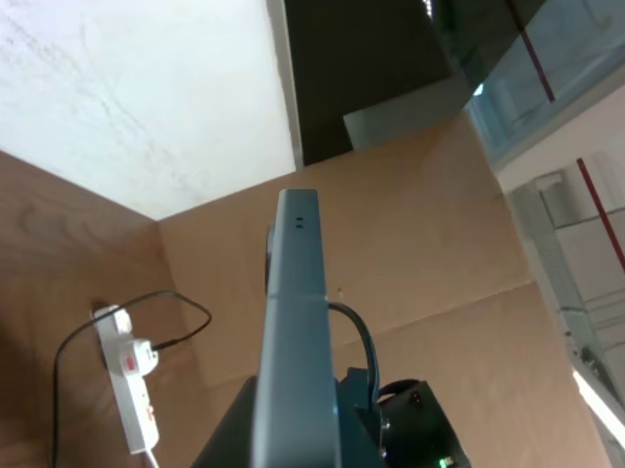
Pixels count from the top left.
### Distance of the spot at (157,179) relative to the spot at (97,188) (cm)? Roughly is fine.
The distance is about 11 cm.

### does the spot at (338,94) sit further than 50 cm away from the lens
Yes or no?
Yes.

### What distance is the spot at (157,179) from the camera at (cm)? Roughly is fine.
84 cm, roughly.

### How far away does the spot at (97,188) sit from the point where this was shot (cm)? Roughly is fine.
About 77 cm.

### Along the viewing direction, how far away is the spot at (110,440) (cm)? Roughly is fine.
About 58 cm from the camera.

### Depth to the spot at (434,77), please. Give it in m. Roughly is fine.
The depth is 0.86 m.

